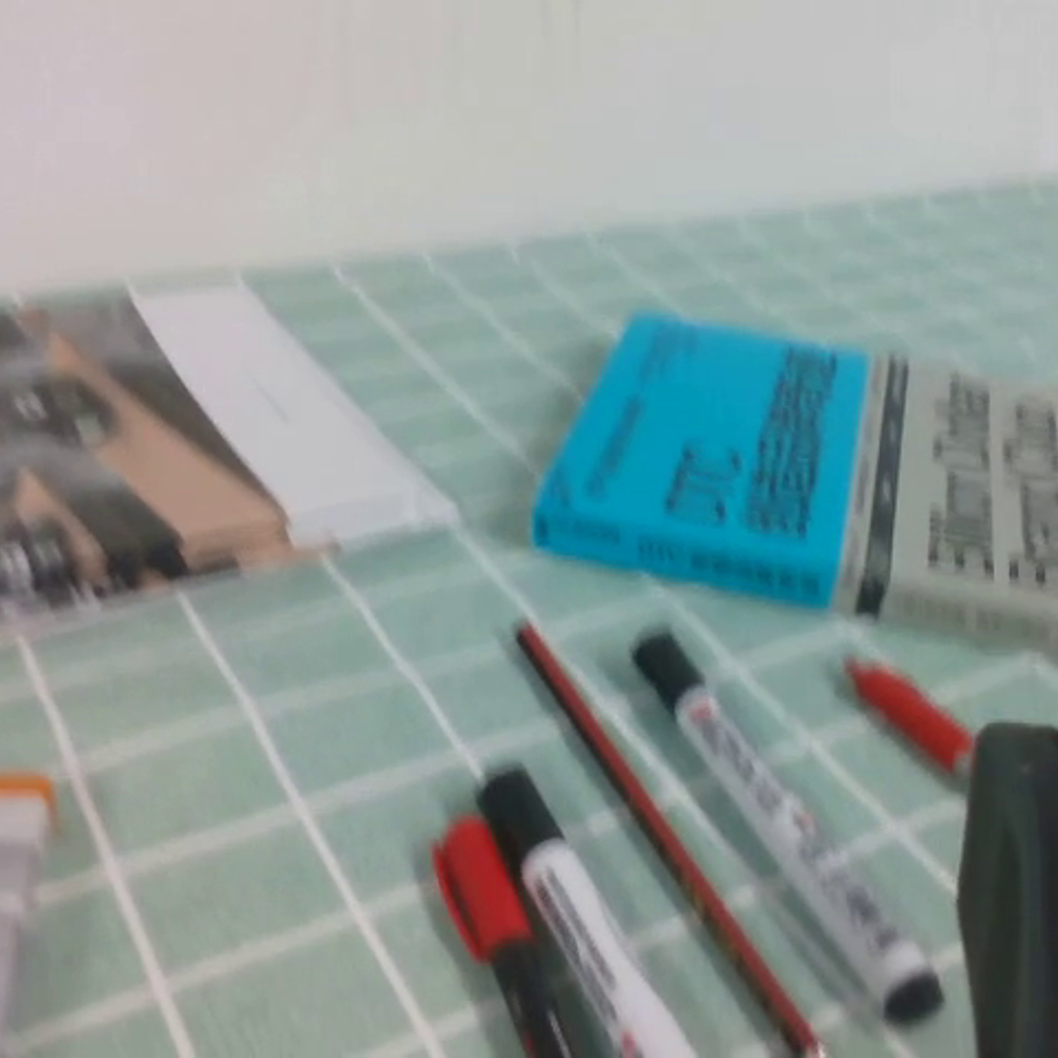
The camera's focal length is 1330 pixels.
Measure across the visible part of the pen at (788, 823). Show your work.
Physical size ≈ 1.5 cm
Edge pixels: (763, 842), (808, 810)
Size in the image = √((808 - 763)² + (842 - 810)²) = 55 px
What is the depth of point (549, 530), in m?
0.47
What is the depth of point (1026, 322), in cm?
71.4
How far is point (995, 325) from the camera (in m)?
0.71
